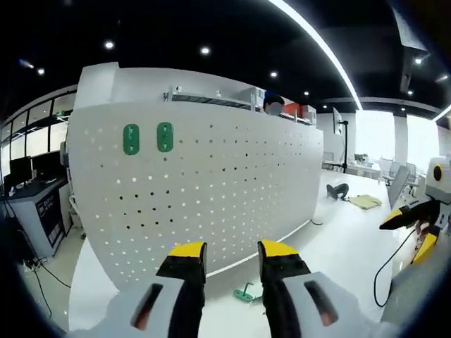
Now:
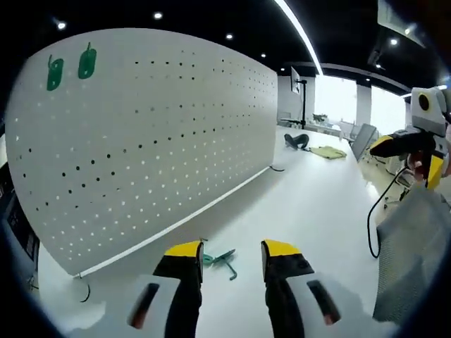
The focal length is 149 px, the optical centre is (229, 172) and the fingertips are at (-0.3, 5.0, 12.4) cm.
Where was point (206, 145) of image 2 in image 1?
[254, 201]
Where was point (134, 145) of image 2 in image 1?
[193, 201]
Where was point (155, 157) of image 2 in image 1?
[209, 211]
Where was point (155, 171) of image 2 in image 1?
[207, 222]
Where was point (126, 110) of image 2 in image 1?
[189, 172]
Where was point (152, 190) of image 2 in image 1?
[203, 236]
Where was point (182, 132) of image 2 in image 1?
[234, 189]
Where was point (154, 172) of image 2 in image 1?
[207, 223]
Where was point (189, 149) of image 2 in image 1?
[240, 206]
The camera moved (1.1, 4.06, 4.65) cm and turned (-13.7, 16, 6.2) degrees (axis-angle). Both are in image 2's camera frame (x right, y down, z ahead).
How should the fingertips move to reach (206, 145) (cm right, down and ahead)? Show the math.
Same point in image 1: (254, 201)
Lens distortion: too large to triangulate
Depth ~ 29.4 cm
Right of the camera = (x - centre x) * depth / focal length = (206 - 229) * 29.4 / 149 = -4.5 cm
Down from the camera = (y - centre y) * depth / focal length = (145 - 172) * 29.4 / 149 = -5.3 cm
From the fingertips = (right, down, depth) - fingertips = (-4.5, -5.3, 29.4) - (-0.3, 5.0, 12.4) = (-4.2, -10.3, 17.0) cm
Would the fingertips close on that exact spot? no
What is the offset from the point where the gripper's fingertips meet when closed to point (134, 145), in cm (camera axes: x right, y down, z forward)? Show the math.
Same point in image 1: (193, 201)
Lens distortion: too large to triangulate
Depth ~ 18.2 cm
Right of the camera ~ -13.8 cm
Down from the camera ~ -3.9 cm
From the fingertips = (right, down, depth) - fingertips = (-13.8, -3.9, 18.2) - (-0.3, 5.0, 12.4) = (-13.5, -8.9, 5.8) cm
Would the fingertips close on that exact spot? no
